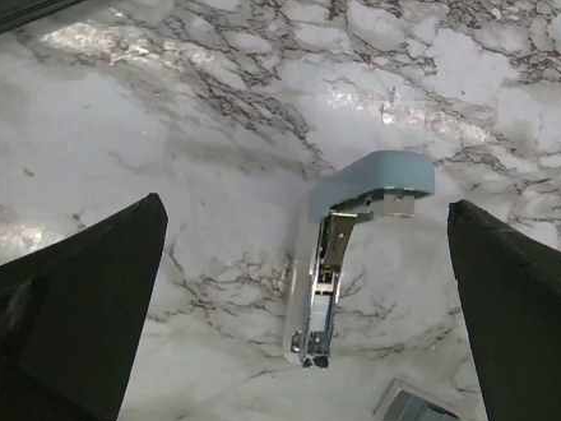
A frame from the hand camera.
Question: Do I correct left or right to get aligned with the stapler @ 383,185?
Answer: right

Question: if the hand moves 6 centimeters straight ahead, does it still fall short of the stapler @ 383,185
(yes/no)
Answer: no

